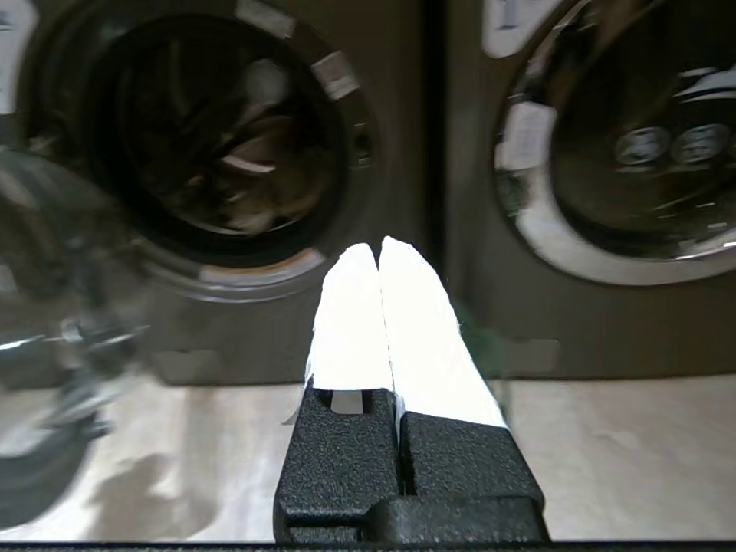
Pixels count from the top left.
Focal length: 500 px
Question: Looking from the camera, how much further away is the point at (225, 409) than the point at (171, 62)?
Answer: ~462 millimeters

Question: Say the depth of the point at (493, 114).
Answer: ~681 millimeters

Question: Check whether the distance from the camera to the point at (169, 109) exceeds 400 millimeters. Yes or no?
Answer: yes

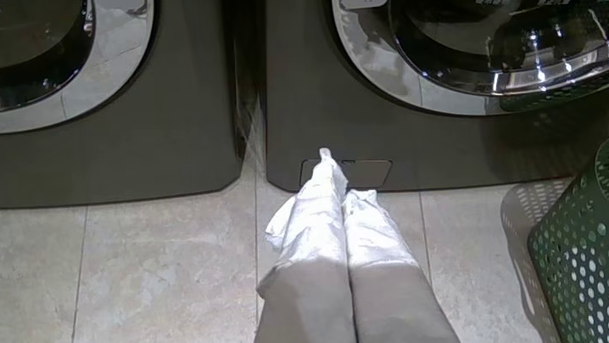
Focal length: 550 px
Question: Looking from the camera, how much further away is the point at (475, 173) than the point at (317, 20)?
Answer: ~397 millimeters

Question: Say the depth of the point at (401, 188).
Answer: ~1136 millimeters

Question: Check whether the distance from the camera to the point at (607, 69) exceeds 360 millimeters. Yes or no?
Answer: yes

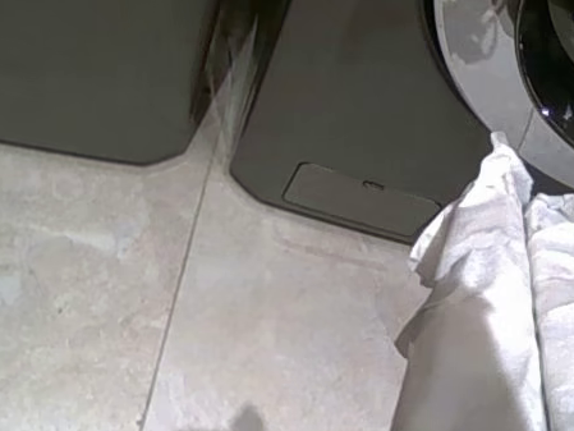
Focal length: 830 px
Question: Say the depth of the point at (261, 397).
Answer: ~965 millimeters

Question: Check whether the distance from the camera to the point at (211, 420) exceeds 2000 millimeters. Yes or no?
Answer: no

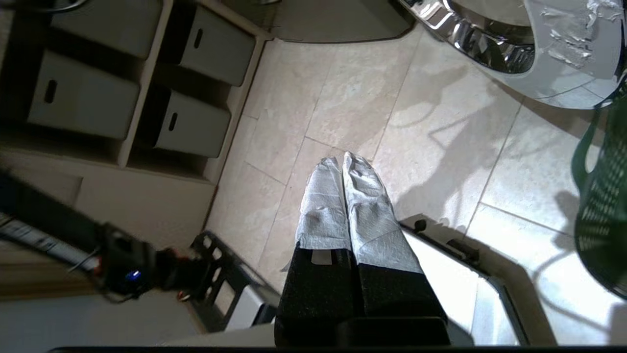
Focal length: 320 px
Question: Say the depth of the point at (229, 186).
Answer: ~1559 millimeters

Question: Check whether the distance from the camera to the point at (348, 76) exceeds 2000 millimeters. Yes or no?
Answer: no

